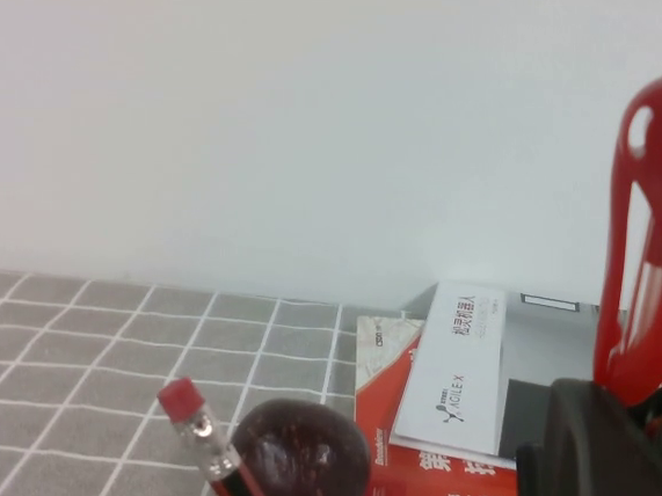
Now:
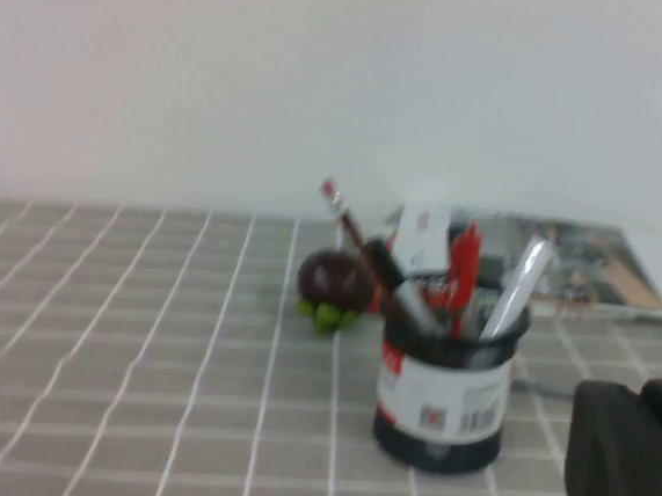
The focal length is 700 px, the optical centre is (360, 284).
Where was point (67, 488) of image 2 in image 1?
out of view
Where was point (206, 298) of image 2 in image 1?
[88, 463]
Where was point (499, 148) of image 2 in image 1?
[582, 205]
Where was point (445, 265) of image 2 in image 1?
[497, 413]
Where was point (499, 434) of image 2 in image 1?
out of view
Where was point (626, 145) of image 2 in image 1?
out of view
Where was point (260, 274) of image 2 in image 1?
hidden
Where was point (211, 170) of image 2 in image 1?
[153, 230]
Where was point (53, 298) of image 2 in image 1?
out of view
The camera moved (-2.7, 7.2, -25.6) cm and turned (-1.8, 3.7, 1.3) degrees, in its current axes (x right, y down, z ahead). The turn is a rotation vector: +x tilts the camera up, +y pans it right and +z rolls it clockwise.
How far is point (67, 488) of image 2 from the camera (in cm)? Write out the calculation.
In image 1: out of view, so can't triangulate
Depth ≈ 39.9 cm
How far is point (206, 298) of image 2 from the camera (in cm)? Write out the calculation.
In image 1: (88, 463)
Lens distortion: small
Without the rotation = (88, 463) rotated by (1.8, -3.7, -1.3) degrees = (41, 451)
Disparity in x = 41 - 206 = -165 px
Pixels from centre = 41 - 360 = -319 px
Depth = (focal length × move right - pixels from centre × move ahead) / disparity = (700 × (-2.7) - (-319) × (-25.6)) / (-165) = (-1890 - 8166.4) / (-165) = -10056.4 / (-165) = 60.9 cm
